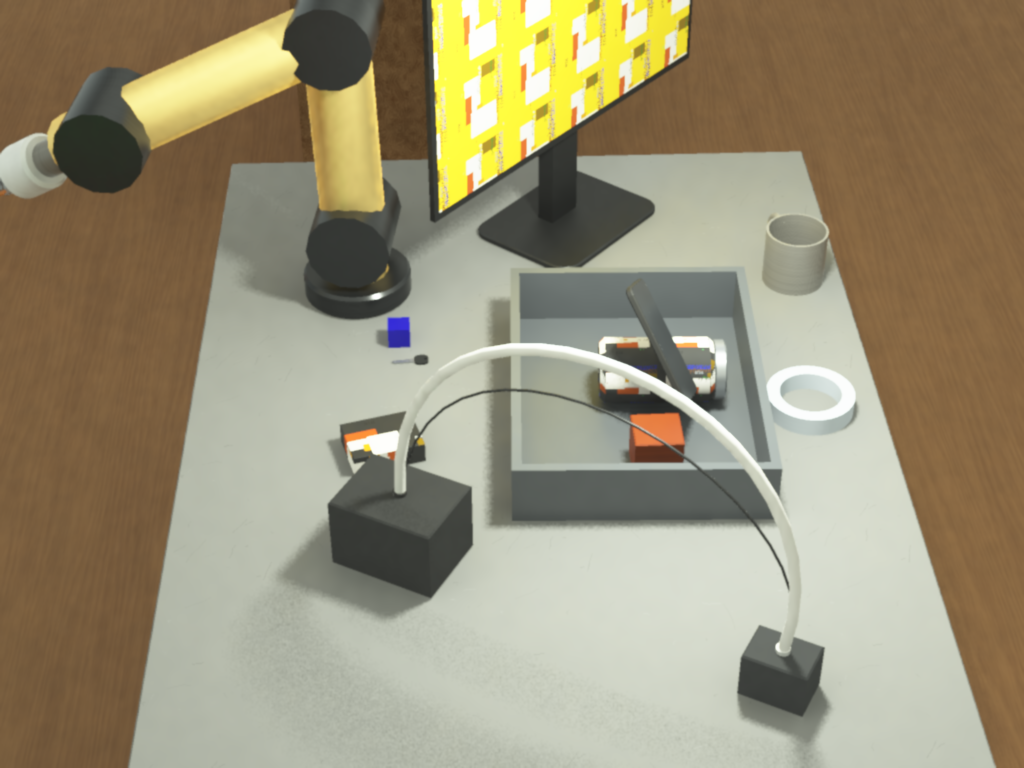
Query: Give me the range from the camera to the block at [399, 332].
Result: 7.5 ft
Query: Let me know how far beyond the spot at pixel [678, 335] the spot at pixel [922, 88] sits along the viewing direction.
Result: 6.2 ft
Query: How far back from the lens is the monitor at [537, 104]?
Result: 7.7 ft
Query: How far does the camera sit from the phone at [660, 339]?
Result: 6.9 ft
Query: What depth does the camera see the spot at pixel [432, 139] at?
Result: 7.2 ft
Query: Roughly how far is the block at [399, 332] from the monitor at [537, 104] in the actual scene?
Result: 1.2 ft
Query: Hey, which is nearer the camera, the spot at pixel [321, 11] or the spot at pixel [605, 147]?
Result: The spot at pixel [321, 11]
